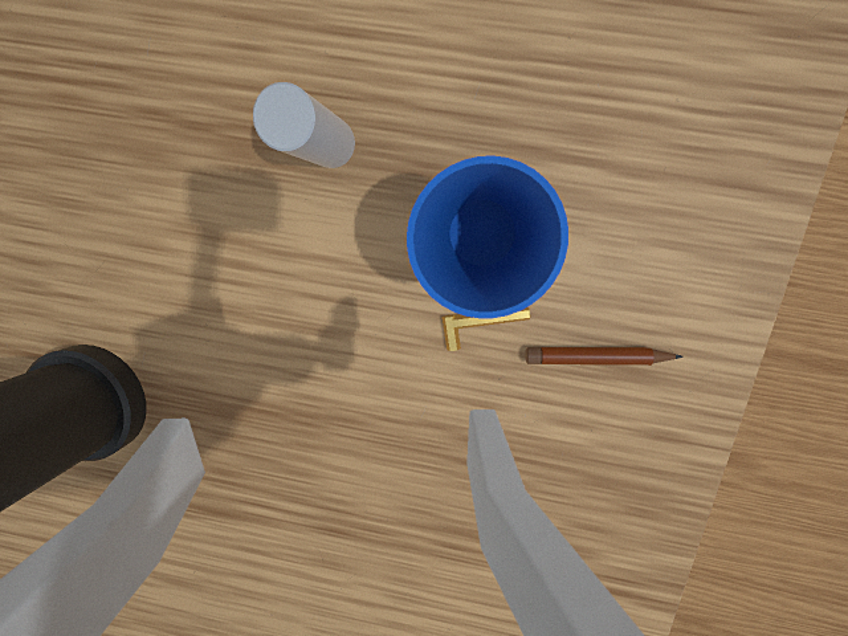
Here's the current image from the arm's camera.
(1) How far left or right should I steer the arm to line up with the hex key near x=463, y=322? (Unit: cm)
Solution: right 5.9 cm
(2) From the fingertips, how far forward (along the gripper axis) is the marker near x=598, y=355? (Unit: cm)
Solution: 14.7 cm
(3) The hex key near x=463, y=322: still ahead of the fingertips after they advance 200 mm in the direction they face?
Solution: no
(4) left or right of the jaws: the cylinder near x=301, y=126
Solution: left
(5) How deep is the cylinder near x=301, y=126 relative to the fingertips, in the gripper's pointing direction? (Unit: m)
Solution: 0.143 m
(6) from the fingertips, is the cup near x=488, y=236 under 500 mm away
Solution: yes
